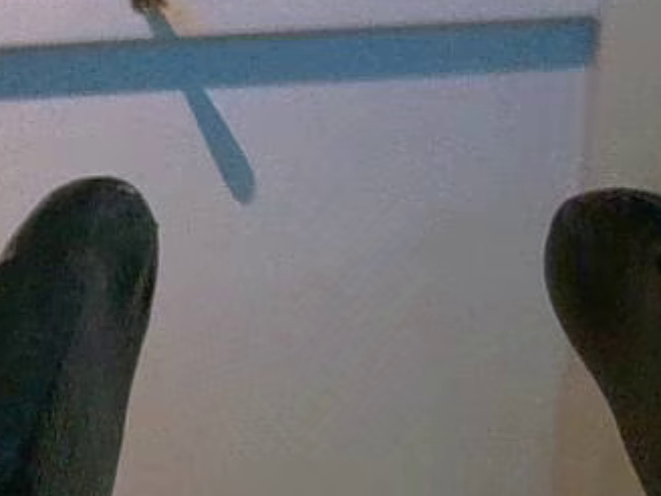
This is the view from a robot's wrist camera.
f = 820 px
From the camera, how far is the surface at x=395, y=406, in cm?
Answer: Roughly 64.1cm from the viewpoint.
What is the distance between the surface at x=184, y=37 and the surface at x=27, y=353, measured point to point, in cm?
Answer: Straight line: 44.6cm.
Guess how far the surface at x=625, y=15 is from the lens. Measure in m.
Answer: Depth: 0.425m.
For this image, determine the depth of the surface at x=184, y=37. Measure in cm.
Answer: Somewhere near 48.5cm.
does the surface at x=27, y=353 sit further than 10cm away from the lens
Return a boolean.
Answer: false
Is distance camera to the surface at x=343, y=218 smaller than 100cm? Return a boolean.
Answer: true
